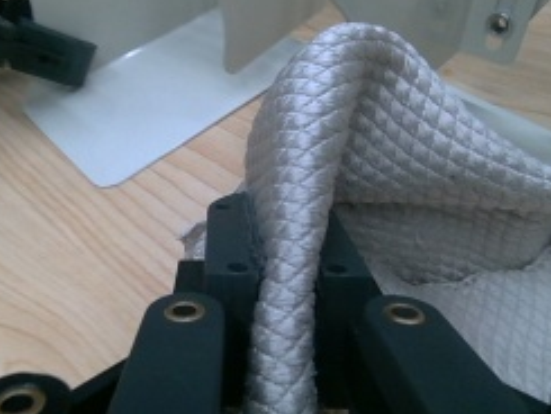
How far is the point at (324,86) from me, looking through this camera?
~92 millimetres
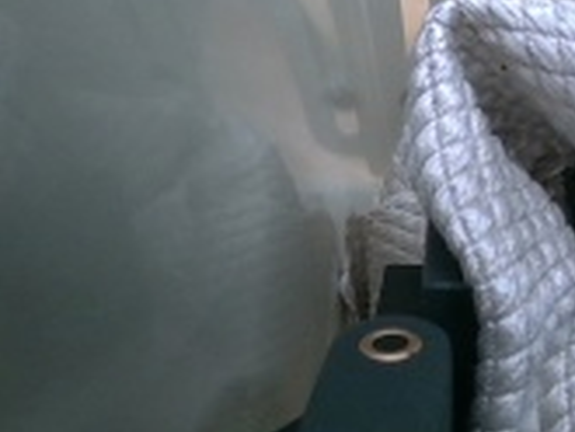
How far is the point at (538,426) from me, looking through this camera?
~76 millimetres
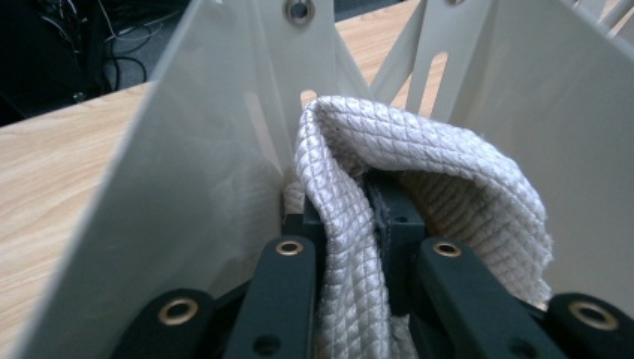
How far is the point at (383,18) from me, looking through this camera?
~347 millimetres
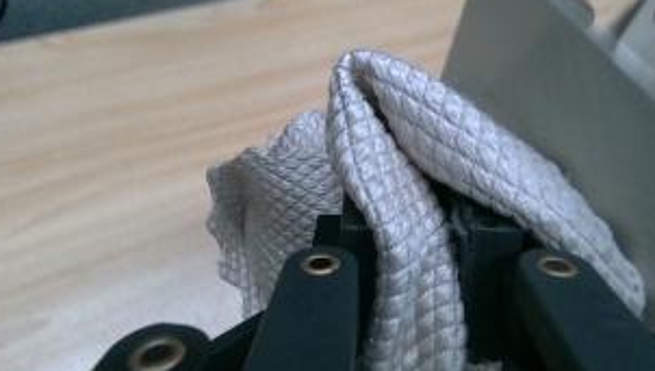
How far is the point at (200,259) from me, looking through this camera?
~222 millimetres
